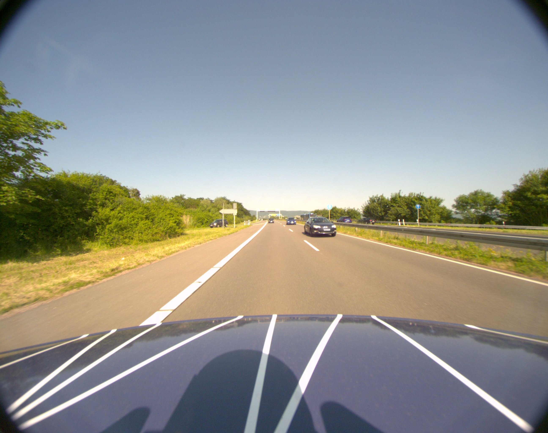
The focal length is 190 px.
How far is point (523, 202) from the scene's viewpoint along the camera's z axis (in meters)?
27.0

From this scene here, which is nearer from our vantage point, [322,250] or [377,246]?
[322,250]

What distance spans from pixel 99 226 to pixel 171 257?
30.9 ft

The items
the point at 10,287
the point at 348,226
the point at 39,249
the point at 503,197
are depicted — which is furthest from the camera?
the point at 503,197

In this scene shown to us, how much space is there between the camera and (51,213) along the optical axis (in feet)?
38.0

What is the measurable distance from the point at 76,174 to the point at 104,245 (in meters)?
6.44

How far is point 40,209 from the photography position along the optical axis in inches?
441

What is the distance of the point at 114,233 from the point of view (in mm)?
12410

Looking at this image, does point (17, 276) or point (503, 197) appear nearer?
point (17, 276)

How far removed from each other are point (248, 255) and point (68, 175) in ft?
51.4

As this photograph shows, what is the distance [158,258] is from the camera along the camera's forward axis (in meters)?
8.63

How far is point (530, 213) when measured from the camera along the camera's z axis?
29.3 meters

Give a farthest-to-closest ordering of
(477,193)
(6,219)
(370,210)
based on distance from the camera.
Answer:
(370,210), (477,193), (6,219)

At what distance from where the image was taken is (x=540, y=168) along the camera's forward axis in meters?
26.6

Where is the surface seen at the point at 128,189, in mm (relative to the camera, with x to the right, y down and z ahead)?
(-43665, -8496, 57119)

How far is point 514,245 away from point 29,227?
2152 cm

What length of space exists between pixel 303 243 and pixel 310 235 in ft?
15.1

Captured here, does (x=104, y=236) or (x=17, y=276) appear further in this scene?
(x=104, y=236)

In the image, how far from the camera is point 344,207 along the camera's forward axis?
69554mm

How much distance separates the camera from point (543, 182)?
2620 centimetres

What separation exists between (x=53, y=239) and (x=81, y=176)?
5802mm

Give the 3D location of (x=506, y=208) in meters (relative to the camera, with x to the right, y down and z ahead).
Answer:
(34.16, -1.45, 28.44)

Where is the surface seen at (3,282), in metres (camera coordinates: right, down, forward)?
(-8.73, 2.05, 6.20)
